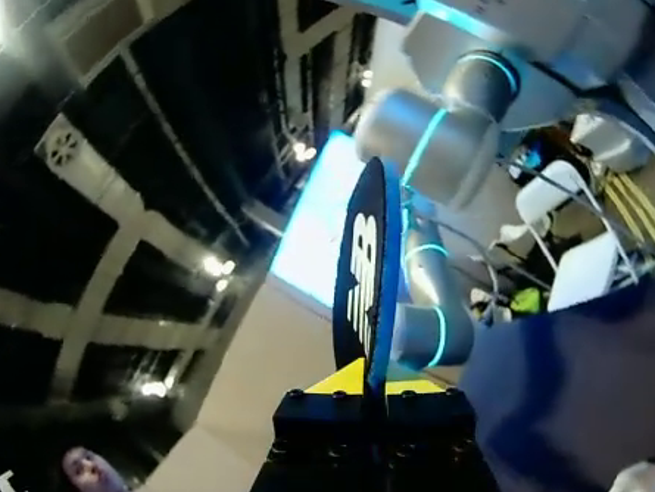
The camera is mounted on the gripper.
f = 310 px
Q: Is the distance from the camera to the surface at x=205, y=327 smaller than the distance from the camera to the surface at x=165, y=251?
A. No
B. Yes
A: A. No
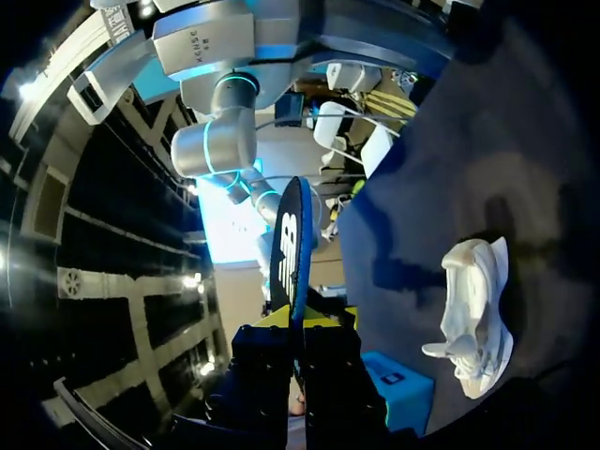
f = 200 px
Q: Is the distance from the camera to the surface at x=187, y=199 smaller than the distance from the camera to the surface at x=418, y=128?
A. Yes
B. No
A: B. No
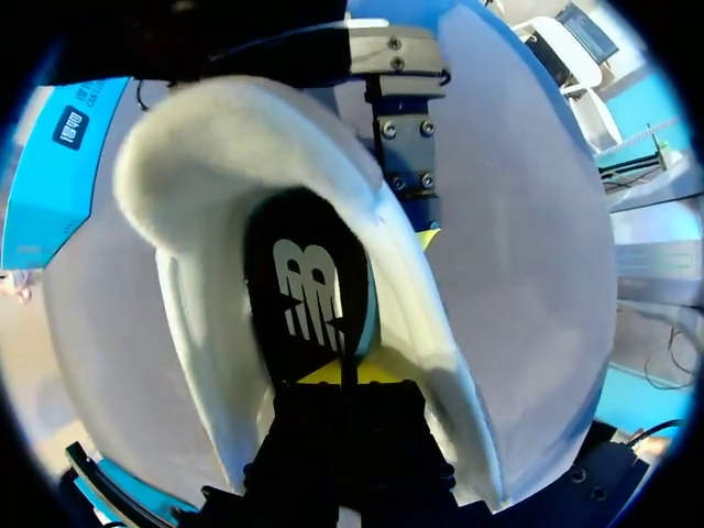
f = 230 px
Q: Is the distance from the camera to the black insole at x=315, y=292 smaller than the distance from the camera to the surface at x=392, y=152?
A. No
B. Yes
A: A. No
